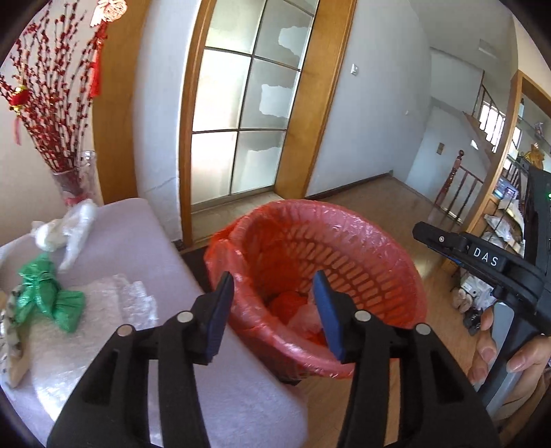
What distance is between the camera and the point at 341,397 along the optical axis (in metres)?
0.627

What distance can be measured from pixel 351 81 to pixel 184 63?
128.5 cm

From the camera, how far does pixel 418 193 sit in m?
3.256

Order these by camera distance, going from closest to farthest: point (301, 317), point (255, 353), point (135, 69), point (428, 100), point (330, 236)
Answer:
point (255, 353), point (301, 317), point (330, 236), point (135, 69), point (428, 100)

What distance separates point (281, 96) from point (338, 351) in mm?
1605

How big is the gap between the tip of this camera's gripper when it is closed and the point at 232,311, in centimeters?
8.3

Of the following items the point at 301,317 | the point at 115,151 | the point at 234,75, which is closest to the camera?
the point at 301,317

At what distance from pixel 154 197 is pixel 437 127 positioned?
532.8 centimetres

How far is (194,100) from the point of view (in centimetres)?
70.3

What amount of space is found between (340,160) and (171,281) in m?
1.909

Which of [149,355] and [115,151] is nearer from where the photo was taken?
[149,355]

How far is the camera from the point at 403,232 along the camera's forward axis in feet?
6.118

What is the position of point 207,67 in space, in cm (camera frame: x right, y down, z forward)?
(-36.0, -85.7, 87.3)

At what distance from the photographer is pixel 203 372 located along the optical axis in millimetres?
132

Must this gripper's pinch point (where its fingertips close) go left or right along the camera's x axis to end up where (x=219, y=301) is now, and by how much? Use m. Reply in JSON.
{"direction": "left", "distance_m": 0.025}

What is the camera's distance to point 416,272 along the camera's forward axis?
26.9cm

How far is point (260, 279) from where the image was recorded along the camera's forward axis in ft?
1.243

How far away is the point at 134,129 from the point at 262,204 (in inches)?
46.19

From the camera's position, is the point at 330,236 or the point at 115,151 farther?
the point at 115,151

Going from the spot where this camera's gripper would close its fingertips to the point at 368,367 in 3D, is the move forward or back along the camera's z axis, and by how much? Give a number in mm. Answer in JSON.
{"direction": "back", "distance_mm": 80}

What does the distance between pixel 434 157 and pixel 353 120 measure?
11.708 ft

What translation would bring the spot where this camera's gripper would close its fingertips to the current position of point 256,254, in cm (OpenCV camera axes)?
(-2.8, 1.1, 20.0)

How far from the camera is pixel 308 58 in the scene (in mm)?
1188

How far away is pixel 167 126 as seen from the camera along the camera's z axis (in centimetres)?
70.3

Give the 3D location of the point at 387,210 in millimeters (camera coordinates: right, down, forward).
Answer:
(1303, -175, 2190)

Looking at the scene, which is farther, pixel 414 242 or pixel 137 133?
pixel 414 242

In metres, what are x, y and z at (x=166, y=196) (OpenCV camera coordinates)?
(-0.498, -0.131, 0.882)
